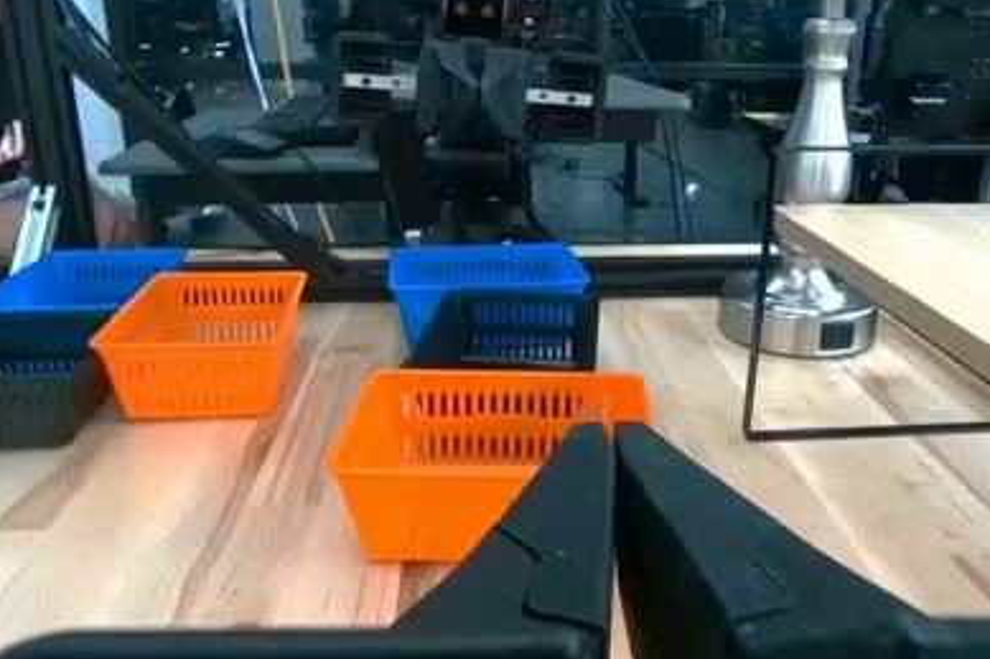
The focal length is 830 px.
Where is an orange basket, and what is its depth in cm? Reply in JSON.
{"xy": [230, 352], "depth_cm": 50.2}
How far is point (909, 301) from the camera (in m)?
0.324
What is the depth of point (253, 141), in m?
1.075
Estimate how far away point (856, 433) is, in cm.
51.9
